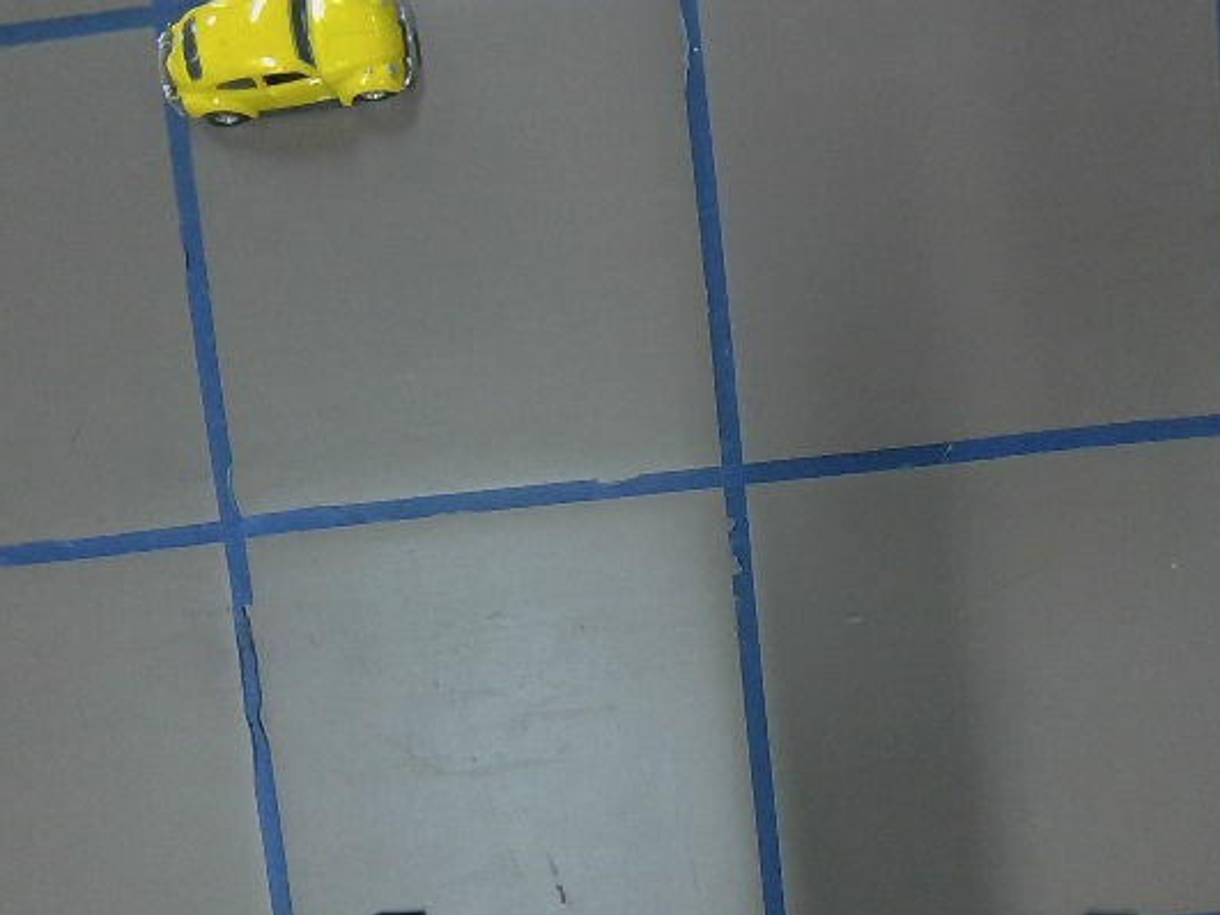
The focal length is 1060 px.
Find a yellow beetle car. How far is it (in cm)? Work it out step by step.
Pixel: (240, 58)
Edges: (159, 63), (419, 63)
Span in pixels = 419 - 159 = 260 px
Actual span ≈ 11.3 cm
Depth = focal length · actual span / span in pixels = 1060 · 11.3 / 260 = 46.1 cm
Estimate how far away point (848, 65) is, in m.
0.488
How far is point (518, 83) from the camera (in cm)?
49.4
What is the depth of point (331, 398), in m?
0.507
